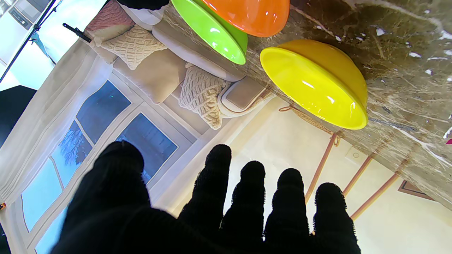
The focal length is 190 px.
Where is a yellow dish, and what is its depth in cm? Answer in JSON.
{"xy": [332, 78], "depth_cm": 16.7}
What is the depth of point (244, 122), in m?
0.583
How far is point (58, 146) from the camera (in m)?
0.746
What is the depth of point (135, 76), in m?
0.762
